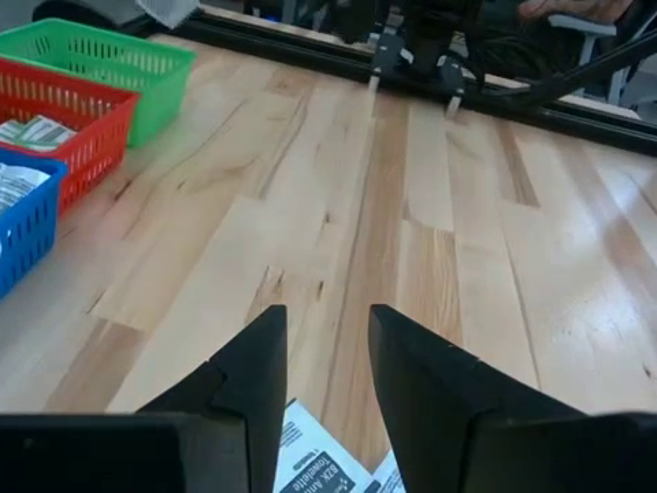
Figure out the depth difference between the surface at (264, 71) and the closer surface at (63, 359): Roughly 13.8 inches
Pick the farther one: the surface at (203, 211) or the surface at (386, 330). The surface at (203, 211)
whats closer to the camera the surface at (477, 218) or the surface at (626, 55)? The surface at (477, 218)
